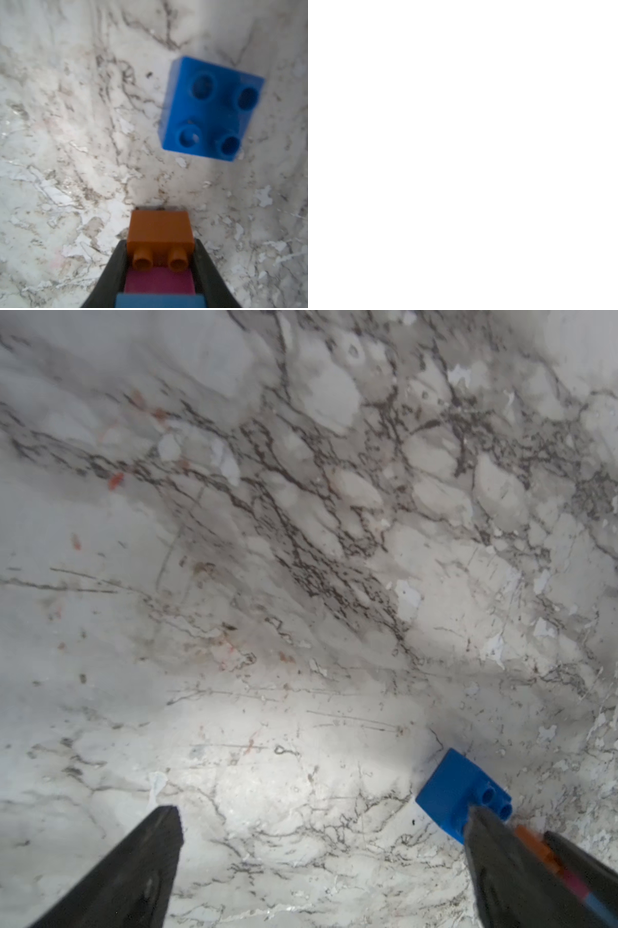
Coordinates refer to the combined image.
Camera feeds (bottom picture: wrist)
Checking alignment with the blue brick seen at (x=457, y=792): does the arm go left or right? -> right
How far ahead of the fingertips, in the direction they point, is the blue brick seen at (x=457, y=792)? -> 0.056 meters
